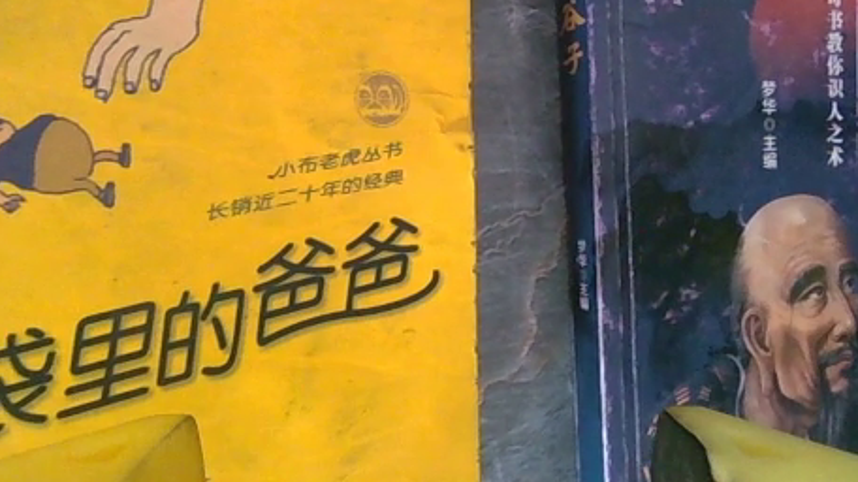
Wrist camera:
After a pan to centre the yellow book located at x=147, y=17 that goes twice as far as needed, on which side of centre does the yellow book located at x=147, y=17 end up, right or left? right
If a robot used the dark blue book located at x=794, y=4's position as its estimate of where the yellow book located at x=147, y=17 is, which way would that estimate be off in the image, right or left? right
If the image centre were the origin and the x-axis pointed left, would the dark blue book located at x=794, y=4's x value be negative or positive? negative
